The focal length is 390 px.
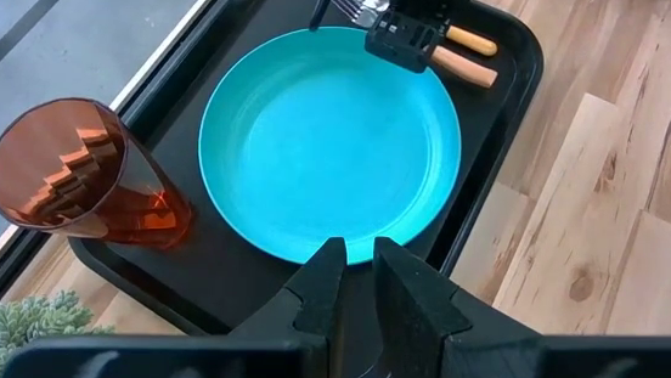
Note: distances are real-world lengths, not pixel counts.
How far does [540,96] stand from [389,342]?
431mm

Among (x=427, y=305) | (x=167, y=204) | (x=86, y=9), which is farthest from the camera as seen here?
(x=86, y=9)

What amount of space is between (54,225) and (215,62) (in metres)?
0.268

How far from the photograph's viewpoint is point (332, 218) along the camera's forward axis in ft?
1.263

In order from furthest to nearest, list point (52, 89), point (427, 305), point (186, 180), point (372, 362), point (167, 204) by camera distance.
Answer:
point (52, 89) > point (186, 180) > point (372, 362) > point (167, 204) > point (427, 305)

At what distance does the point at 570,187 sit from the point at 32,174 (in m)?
0.468

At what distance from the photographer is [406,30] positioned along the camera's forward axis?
1.044 ft

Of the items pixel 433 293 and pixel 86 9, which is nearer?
pixel 433 293

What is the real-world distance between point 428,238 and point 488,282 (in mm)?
68

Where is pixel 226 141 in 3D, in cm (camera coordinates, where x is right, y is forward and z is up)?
(-11.1, 40.0, 4.8)

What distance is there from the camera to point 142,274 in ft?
1.214

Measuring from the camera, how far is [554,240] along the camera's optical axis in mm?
386

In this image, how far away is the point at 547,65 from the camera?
1.478 feet

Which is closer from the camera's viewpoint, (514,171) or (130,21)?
(514,171)

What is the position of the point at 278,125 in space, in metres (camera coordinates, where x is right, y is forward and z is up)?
(-0.060, 0.419, 0.067)

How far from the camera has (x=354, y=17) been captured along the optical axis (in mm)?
465

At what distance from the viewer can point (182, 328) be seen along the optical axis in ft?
1.106

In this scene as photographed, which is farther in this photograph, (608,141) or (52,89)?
(52,89)

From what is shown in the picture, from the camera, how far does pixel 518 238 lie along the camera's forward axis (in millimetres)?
386

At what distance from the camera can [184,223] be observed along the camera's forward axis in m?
0.366

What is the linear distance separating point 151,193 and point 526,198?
0.347m

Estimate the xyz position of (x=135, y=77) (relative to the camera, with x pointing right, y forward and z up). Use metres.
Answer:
(-0.221, 0.428, 0.124)
